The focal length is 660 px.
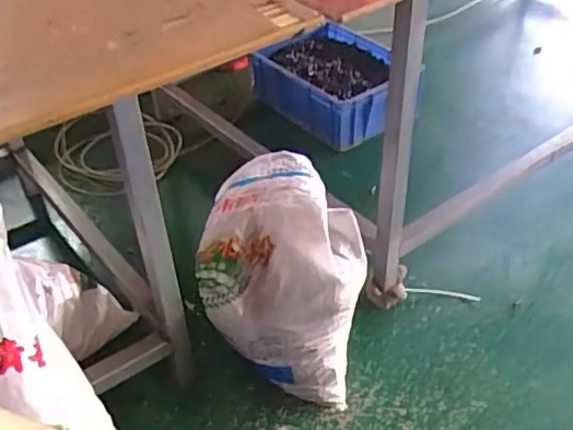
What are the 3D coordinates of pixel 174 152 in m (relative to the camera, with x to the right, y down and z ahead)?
(-0.363, -0.199, 2.164)

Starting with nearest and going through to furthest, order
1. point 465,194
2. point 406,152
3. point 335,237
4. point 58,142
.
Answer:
1. point 406,152
2. point 335,237
3. point 465,194
4. point 58,142

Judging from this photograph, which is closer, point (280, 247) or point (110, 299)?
point (280, 247)

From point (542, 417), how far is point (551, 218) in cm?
59.7

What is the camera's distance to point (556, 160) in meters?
1.774

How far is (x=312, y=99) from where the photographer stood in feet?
6.929

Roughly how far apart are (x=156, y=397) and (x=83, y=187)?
2.914ft

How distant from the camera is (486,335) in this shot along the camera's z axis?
4.783 feet

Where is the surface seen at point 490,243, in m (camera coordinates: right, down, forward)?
(0.523, 0.075, 1.687)

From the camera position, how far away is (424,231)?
149.8cm

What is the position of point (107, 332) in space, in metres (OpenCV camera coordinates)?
(-0.411, 0.269, 1.491)

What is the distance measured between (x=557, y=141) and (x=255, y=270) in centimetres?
97.2

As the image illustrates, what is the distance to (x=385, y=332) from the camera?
1.471m

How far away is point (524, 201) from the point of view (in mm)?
1711

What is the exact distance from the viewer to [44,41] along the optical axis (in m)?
0.941

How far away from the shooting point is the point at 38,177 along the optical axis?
180.8cm

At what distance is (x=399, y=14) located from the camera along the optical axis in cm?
107.1

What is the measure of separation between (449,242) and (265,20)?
0.976 meters

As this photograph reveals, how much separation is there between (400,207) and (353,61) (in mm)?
1005

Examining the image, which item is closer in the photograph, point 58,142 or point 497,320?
point 497,320

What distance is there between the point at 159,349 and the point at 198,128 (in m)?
0.938

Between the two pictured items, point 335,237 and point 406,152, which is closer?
point 406,152

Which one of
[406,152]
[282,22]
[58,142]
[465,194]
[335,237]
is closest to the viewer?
[282,22]
